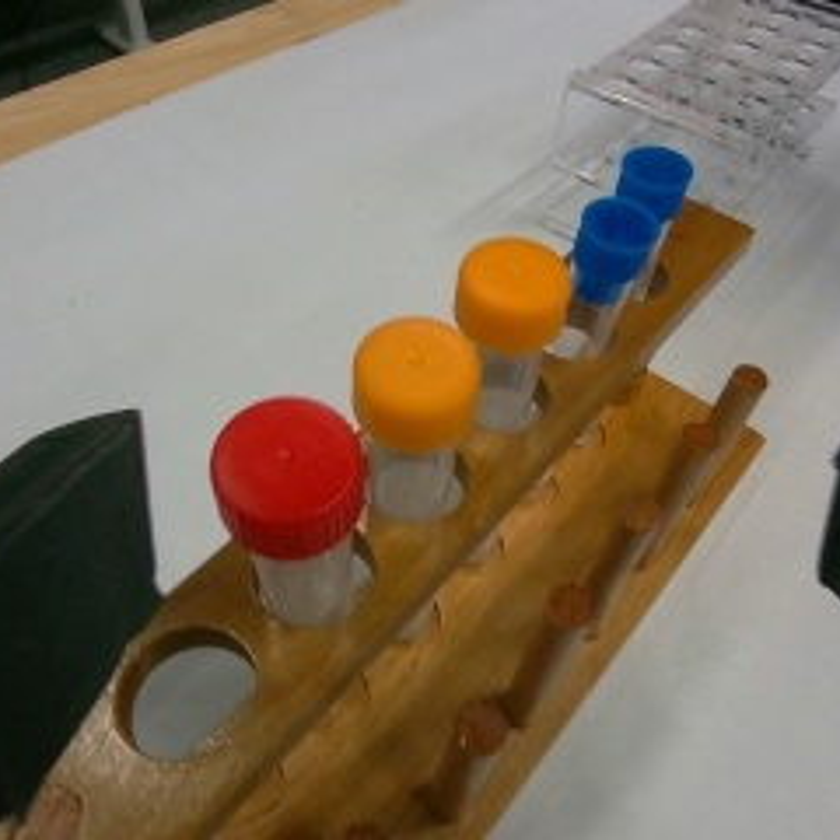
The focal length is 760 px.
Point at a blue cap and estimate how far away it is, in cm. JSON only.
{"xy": [621, 229], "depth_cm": 16.2}
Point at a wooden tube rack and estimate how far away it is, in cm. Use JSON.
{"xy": [316, 764], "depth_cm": 18.5}
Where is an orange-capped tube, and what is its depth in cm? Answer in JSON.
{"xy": [512, 299], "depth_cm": 13.5}
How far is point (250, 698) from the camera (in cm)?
12.6
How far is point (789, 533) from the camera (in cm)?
25.5
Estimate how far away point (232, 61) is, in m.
0.49
